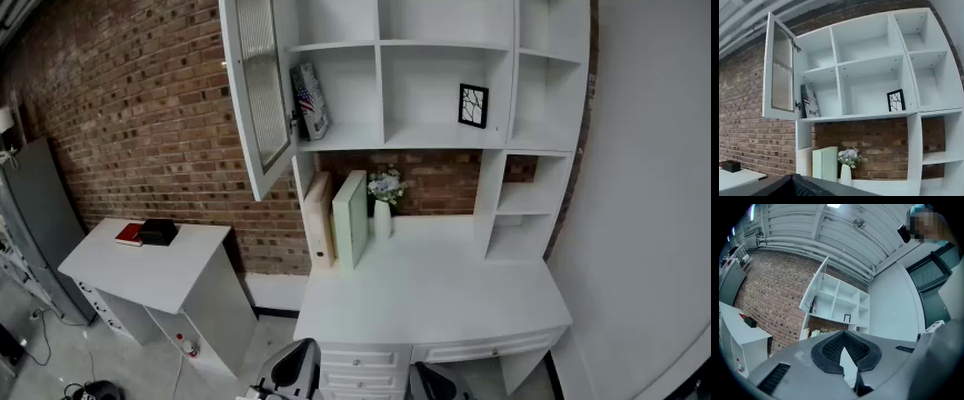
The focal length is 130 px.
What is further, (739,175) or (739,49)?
(739,49)

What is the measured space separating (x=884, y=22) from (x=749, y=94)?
1.520 m

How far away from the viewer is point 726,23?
1.040 metres

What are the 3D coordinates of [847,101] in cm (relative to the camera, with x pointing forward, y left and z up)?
(97.7, -4.8, -2.2)

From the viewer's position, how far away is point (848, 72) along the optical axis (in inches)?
35.26

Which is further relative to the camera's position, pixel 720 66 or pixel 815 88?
pixel 720 66

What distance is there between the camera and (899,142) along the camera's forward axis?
917 mm

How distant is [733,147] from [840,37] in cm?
169.0

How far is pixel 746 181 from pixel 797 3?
1.842m

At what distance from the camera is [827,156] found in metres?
0.721

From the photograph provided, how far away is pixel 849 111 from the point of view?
0.958 m

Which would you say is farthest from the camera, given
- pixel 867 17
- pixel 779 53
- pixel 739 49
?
pixel 739 49

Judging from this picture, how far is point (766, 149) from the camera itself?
105.6 cm

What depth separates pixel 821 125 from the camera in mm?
1032

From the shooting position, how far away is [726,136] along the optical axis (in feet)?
3.881

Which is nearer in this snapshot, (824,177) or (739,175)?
(824,177)

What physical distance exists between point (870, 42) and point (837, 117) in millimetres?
675

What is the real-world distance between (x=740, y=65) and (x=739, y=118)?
0.798 m

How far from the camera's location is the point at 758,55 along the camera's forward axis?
1.371 meters

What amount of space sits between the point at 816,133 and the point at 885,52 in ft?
2.722

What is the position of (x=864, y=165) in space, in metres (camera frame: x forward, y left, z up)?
(0.910, -0.194, -0.486)

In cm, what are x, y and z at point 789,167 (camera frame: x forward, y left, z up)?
(98.0, 43.2, -62.5)

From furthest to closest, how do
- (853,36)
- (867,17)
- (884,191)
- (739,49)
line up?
(739,49) → (853,36) → (867,17) → (884,191)
